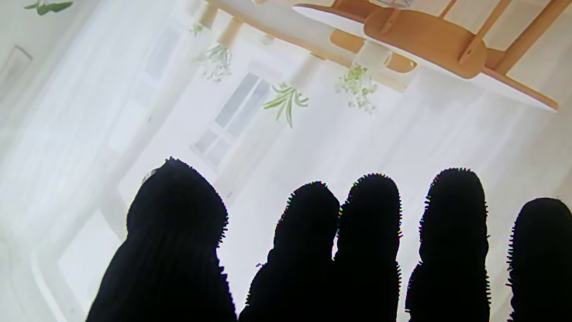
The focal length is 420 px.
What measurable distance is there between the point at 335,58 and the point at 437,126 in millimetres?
181

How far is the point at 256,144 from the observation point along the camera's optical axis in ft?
2.000

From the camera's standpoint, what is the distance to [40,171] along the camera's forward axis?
0.886 m

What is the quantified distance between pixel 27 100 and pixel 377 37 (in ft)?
2.455

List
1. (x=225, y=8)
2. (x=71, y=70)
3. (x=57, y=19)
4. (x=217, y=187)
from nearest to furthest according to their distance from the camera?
(x=217, y=187)
(x=225, y=8)
(x=71, y=70)
(x=57, y=19)

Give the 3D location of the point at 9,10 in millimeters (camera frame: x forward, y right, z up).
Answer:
(1023, -588, 320)

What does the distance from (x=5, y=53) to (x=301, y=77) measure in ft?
2.534

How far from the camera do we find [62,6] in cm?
98.6

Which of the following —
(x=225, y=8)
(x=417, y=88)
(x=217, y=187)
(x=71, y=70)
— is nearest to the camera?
(x=417, y=88)

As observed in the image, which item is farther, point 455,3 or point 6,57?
point 6,57

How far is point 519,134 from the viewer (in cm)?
42.0

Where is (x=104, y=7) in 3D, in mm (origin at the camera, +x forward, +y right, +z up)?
(903, -347, 295)

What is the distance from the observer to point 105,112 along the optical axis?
2.752ft

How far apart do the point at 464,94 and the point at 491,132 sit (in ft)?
0.186

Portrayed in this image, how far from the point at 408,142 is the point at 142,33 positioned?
570 mm

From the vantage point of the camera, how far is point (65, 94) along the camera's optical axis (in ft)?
2.933

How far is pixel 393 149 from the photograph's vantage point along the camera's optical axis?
48.8cm

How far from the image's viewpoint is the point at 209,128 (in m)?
0.686

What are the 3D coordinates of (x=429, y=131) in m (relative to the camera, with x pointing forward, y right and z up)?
(0.473, 0.165, 0.034)

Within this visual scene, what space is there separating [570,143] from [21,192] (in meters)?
0.949

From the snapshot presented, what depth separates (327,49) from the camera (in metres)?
0.599

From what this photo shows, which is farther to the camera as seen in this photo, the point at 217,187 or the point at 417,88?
the point at 217,187

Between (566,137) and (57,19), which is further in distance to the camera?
(57,19)
